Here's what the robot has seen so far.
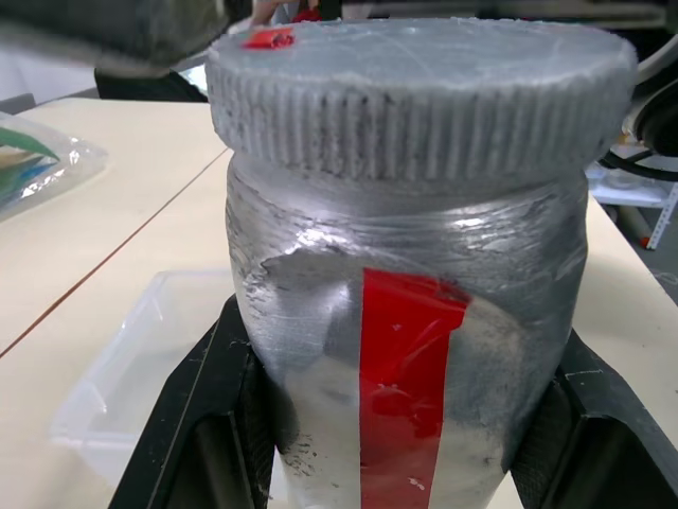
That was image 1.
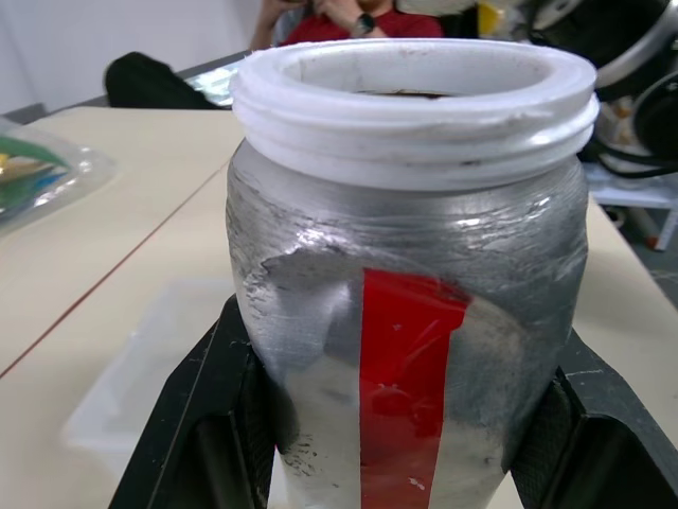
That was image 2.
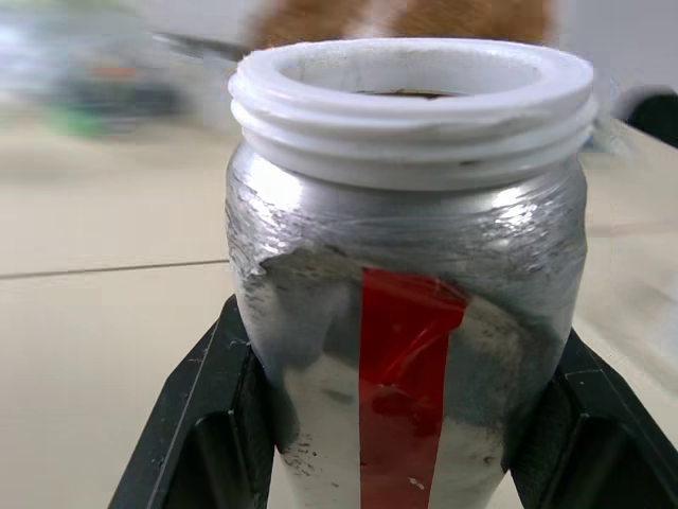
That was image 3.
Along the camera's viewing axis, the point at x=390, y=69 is 6.8cm out.
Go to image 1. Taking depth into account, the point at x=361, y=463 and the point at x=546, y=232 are 4.4cm apart.
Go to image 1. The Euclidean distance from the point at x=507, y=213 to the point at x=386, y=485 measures 4.6cm.
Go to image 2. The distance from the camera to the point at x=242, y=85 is 5.3cm.
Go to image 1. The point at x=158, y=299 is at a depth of 21.6cm.
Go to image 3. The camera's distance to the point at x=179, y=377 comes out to 6.2cm.
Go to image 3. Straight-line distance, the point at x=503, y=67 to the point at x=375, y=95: 2.0cm.
